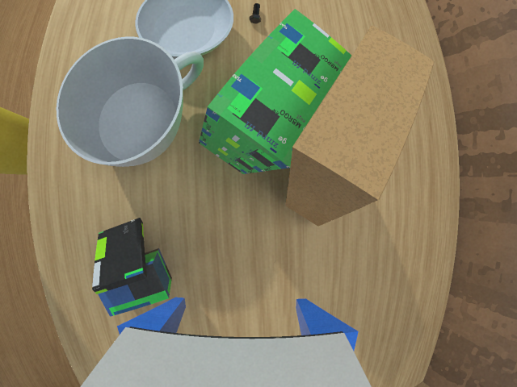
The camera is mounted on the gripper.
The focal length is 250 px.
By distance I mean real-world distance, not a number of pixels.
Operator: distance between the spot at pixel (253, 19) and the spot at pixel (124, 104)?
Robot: 17 cm
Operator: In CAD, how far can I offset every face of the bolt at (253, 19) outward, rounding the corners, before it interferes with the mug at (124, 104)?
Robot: 11 cm
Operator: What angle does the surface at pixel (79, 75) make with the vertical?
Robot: 1 degree
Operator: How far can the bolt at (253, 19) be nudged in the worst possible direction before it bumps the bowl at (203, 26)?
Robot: 3 cm
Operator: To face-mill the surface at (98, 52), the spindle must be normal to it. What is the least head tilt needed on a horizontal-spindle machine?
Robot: 1 degree
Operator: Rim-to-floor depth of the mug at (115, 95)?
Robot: 8 cm
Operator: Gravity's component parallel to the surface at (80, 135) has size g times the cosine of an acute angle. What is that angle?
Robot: 3 degrees
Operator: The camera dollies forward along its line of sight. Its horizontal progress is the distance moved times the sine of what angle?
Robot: 16 degrees
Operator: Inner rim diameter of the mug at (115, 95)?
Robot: 9 cm
